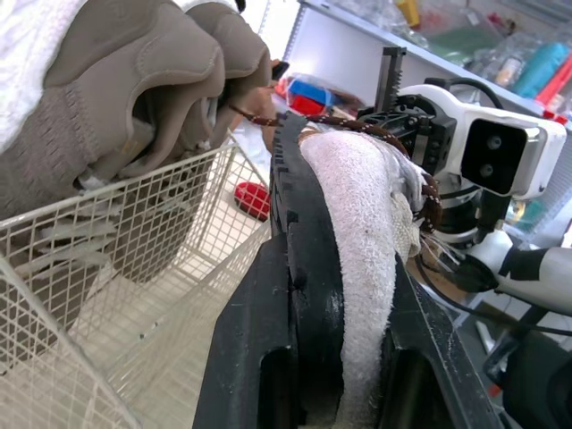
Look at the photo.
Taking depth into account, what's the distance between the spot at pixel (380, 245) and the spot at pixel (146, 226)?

11.3 in

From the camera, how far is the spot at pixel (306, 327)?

2.3 in

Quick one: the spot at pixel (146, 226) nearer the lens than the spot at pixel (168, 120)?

no

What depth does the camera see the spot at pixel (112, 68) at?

7.2 in

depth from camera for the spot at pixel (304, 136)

4.6 in

